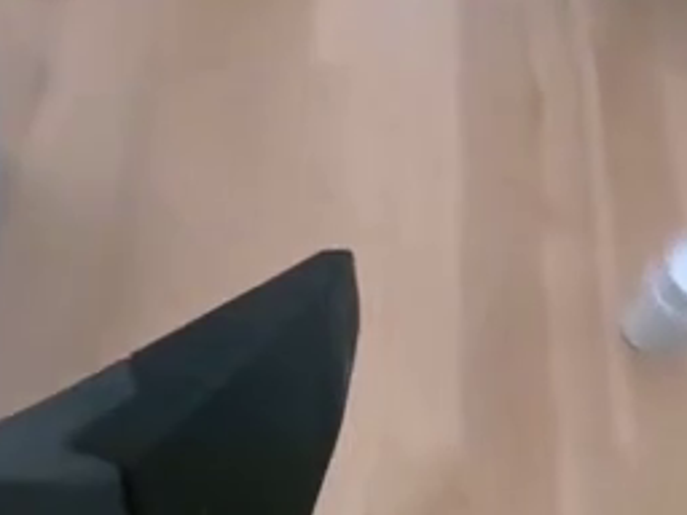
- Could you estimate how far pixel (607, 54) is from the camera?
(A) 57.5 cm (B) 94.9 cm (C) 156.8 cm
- (A)
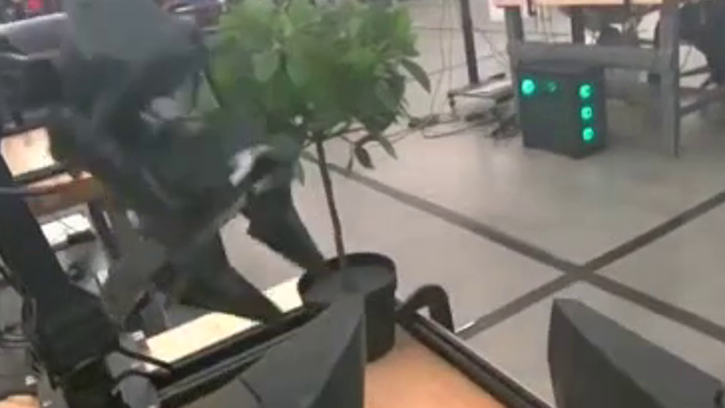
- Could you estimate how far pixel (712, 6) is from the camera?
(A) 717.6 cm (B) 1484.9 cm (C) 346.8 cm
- (C)
